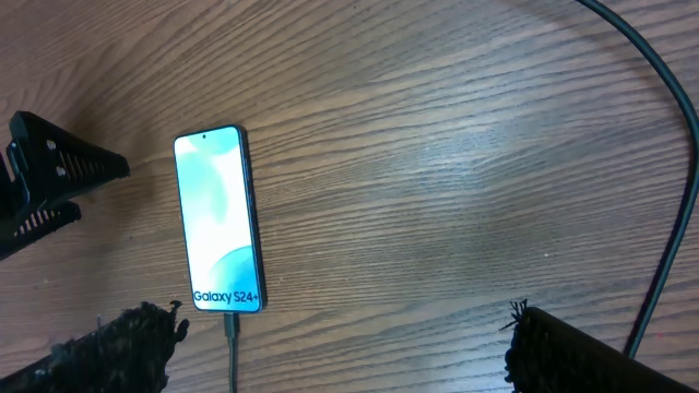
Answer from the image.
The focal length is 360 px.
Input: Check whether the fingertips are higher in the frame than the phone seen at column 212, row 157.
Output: no
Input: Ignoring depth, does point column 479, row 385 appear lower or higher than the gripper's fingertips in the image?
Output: lower
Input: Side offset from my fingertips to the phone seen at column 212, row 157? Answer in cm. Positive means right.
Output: -11
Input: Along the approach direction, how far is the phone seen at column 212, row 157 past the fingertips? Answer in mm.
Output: 212
